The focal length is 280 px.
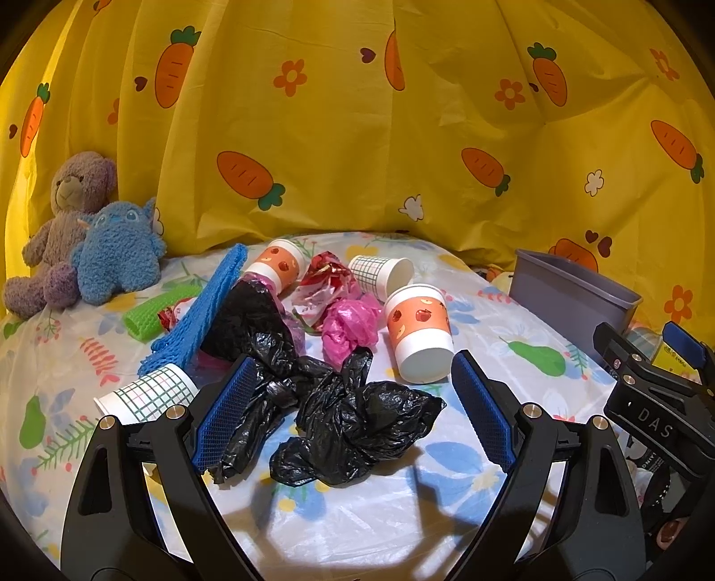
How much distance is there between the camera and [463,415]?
0.206m

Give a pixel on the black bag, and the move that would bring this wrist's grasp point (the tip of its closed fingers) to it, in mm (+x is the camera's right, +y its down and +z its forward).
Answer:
(358, 429), offset (3, 54, 19)

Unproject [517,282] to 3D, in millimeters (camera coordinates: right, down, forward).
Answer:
(271, -4, 393)

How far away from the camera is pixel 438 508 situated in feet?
0.428

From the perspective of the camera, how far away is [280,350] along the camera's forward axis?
8.05 inches

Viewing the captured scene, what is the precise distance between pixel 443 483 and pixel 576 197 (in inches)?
26.91

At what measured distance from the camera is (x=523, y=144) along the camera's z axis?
0.547 metres

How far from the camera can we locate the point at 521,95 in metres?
0.450

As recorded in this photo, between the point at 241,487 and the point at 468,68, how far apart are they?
31.23 inches

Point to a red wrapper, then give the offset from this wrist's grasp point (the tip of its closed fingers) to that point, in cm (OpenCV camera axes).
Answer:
[324, 279], offset (-3.3, -4.0, 18.2)

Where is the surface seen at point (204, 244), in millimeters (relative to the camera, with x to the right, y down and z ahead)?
(-281, -76, 455)

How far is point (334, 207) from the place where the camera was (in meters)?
0.541

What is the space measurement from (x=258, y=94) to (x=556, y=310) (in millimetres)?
652

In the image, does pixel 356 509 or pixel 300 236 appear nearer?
pixel 356 509

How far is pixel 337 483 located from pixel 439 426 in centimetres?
9.8

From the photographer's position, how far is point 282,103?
443 millimetres

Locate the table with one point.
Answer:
(447,514)

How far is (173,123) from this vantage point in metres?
0.322

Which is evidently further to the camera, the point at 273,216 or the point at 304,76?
the point at 273,216
